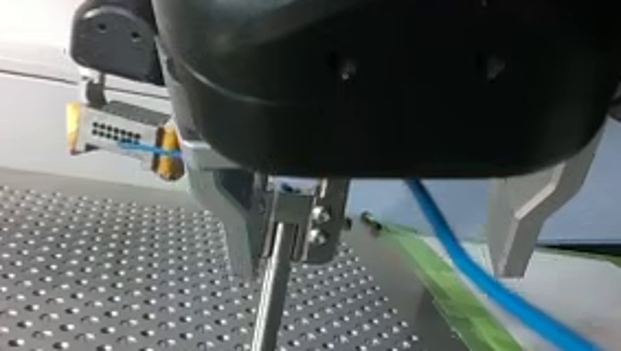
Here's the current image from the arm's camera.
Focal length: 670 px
Operator: how far away is point [88, 55] from the clip located at [295, 216]
In centimeters, please. Tell me briefly.
Robot: Estimated: 20.0 cm.
Operator: If I'm looking through this camera, how far away is the clip located at [295, 216]? In centimeters, please. Tell me briefly.
Robot: That's 18.8 cm.
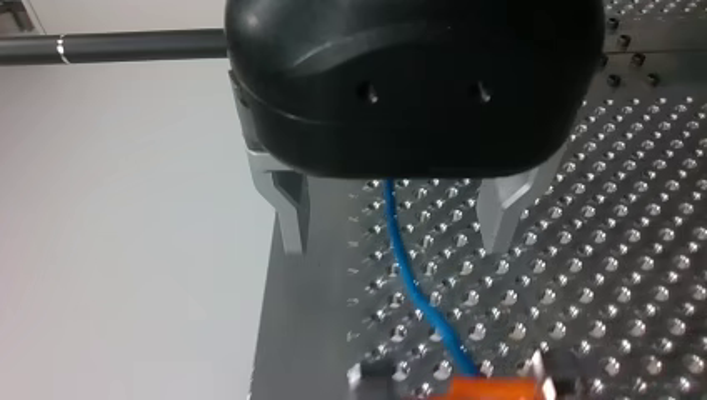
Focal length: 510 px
Operator: how far away is point [189, 77] from point [566, 304]
In centimeters, please. Tell me briefly.
Robot: Estimated: 39.7 cm.
Operator: If I'm looking through this camera, how far away is point [189, 77]? In centimeters, please. Tell me briefly.
Robot: That's 49.2 cm.
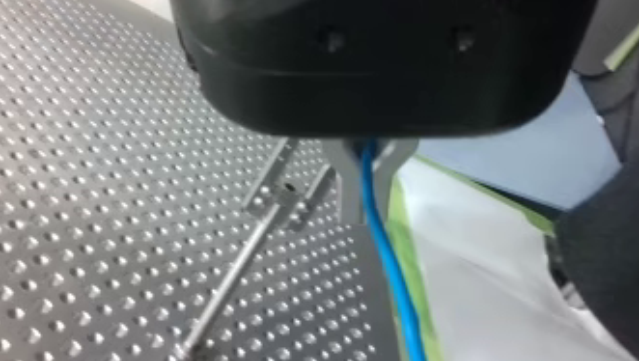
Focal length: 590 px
Operator: how far away is point [570, 199] from the slim post located at [226, 294]
In centimeters, please. Tell me briefly.
Robot: Estimated: 74.1 cm.
Operator: If I'm looking through this camera, how far away is point [470, 304]? In centimeters, please. Tell me briefly.
Robot: That's 55.3 cm.
